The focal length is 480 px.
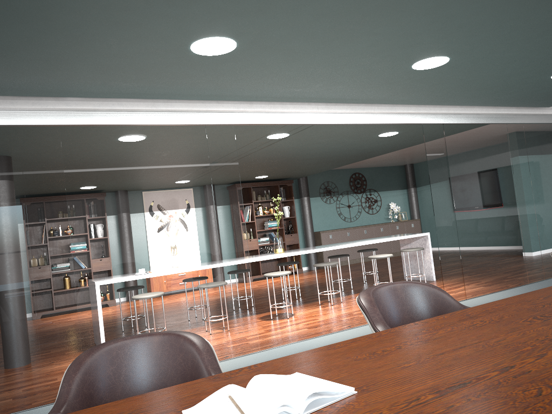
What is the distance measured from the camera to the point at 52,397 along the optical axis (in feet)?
9.93

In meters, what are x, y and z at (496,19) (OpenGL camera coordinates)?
(1.21, 1.04, -2.64)

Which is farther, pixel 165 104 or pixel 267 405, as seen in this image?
pixel 165 104

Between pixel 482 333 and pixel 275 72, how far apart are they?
7.55 ft

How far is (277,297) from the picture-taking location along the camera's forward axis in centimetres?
707

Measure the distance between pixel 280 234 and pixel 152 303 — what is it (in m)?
6.81

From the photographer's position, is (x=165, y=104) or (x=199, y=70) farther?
(x=165, y=104)

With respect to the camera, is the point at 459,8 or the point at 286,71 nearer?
the point at 459,8

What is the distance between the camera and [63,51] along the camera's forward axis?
7.85 feet

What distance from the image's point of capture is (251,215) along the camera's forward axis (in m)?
9.81

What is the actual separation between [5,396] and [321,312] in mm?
3350

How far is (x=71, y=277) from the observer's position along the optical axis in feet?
10.3

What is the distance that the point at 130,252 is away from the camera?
10.9 ft

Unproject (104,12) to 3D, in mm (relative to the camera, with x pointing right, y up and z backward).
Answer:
(-733, 832, -2040)

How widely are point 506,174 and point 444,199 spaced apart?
0.99 meters

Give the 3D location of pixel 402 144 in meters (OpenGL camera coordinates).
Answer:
(1.89, 0.93, -7.14)

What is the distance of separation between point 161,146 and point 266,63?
1.07 m

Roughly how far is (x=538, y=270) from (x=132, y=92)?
4682 mm

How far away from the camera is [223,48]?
2.56m

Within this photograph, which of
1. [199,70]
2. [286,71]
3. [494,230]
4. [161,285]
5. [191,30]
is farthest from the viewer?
[494,230]

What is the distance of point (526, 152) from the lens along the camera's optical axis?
5.43m

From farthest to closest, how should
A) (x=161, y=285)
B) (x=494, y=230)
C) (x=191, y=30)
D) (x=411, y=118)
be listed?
(x=494, y=230) → (x=411, y=118) → (x=161, y=285) → (x=191, y=30)

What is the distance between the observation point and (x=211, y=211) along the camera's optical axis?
362 centimetres
